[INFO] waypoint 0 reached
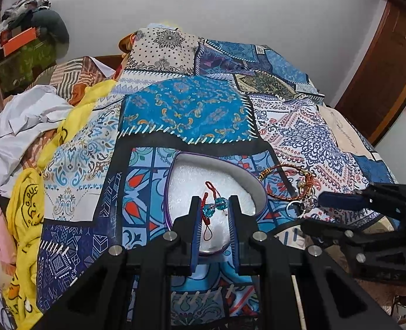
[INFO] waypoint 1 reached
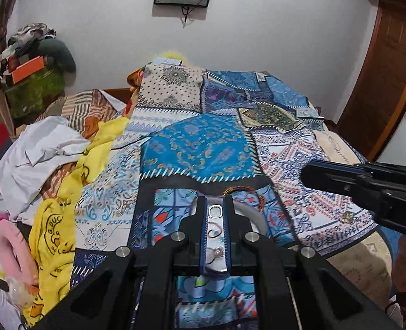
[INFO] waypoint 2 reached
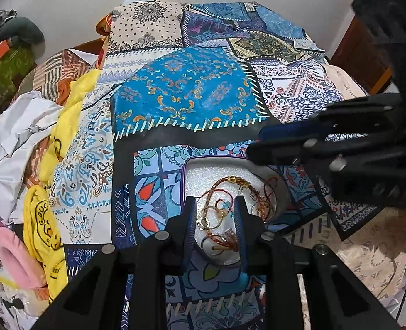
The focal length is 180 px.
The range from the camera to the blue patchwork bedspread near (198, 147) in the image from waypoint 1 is 35.3 centimetres.
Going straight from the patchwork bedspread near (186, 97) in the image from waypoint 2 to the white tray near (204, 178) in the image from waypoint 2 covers 13.8 centimetres.
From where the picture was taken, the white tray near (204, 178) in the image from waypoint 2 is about 16.4 centimetres away.
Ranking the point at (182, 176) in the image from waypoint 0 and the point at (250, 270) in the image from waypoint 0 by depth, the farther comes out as the point at (182, 176) in the image from waypoint 0.
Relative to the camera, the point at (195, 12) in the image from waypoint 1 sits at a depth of 100.9 centimetres.
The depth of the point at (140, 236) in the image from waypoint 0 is 15.8 centimetres.
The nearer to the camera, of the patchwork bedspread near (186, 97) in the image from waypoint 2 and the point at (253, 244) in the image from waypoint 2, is the point at (253, 244) in the image from waypoint 2.
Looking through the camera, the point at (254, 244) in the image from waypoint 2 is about 7.7 centimetres away.
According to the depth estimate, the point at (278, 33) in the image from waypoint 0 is 115.1 centimetres from the camera.
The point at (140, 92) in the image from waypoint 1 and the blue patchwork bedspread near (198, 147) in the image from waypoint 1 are 36.9 centimetres apart.
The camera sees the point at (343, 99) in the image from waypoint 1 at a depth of 166.3 centimetres.
